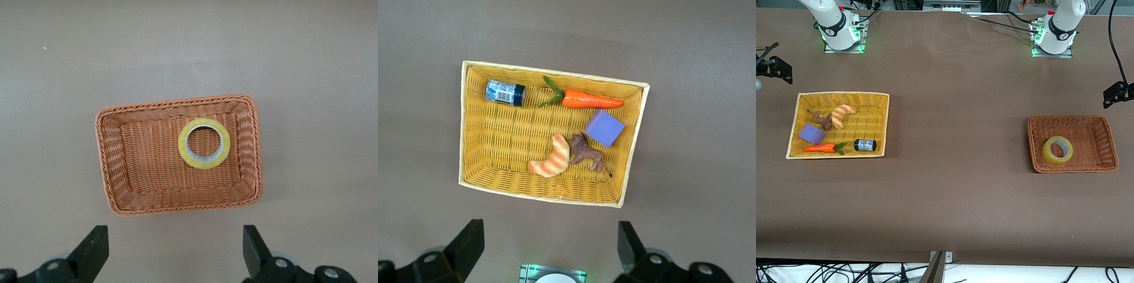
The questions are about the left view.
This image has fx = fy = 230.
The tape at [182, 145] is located 332 mm from the end effector's fingertips.
